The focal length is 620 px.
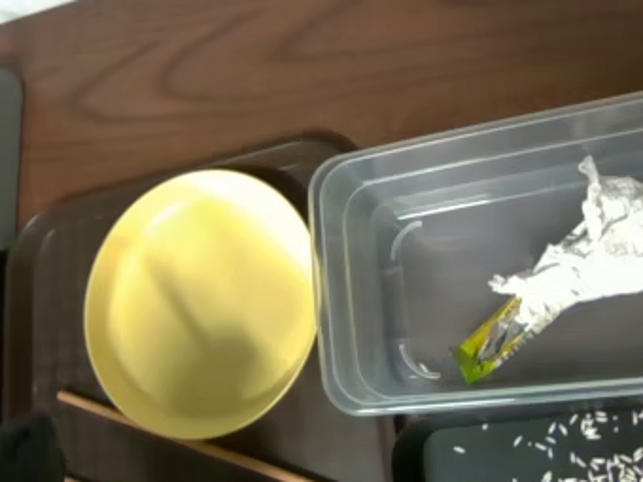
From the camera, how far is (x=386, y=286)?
0.394 meters

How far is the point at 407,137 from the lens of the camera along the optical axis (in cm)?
42.3

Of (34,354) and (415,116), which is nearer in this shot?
(415,116)

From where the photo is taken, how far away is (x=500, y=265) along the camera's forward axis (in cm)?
37.3

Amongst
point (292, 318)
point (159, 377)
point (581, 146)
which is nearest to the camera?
point (581, 146)

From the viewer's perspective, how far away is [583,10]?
15.57 inches

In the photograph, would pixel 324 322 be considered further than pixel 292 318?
No

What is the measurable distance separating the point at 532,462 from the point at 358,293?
5.59 inches

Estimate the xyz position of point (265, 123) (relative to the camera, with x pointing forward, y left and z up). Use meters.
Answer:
(0.464, 0.041, 0.088)

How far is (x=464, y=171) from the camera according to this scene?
35.0 centimetres

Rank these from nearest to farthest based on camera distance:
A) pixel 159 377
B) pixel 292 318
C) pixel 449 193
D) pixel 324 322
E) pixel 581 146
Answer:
pixel 324 322, pixel 581 146, pixel 449 193, pixel 292 318, pixel 159 377

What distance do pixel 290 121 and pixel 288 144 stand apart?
0.021 meters

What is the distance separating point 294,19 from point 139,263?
222 millimetres

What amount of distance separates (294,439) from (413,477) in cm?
8.2

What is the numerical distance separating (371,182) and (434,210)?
0.067 metres

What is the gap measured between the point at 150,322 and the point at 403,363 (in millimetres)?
195

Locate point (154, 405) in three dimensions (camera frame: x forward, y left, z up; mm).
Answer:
(442, 118, -117)

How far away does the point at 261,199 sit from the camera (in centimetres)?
43.6

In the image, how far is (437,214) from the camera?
1.289 feet

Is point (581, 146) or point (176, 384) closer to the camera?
point (581, 146)

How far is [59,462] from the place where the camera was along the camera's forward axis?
95 millimetres

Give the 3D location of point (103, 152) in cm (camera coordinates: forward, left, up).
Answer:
(51.5, 17.8, 7.3)

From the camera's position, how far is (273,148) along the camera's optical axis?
452 millimetres
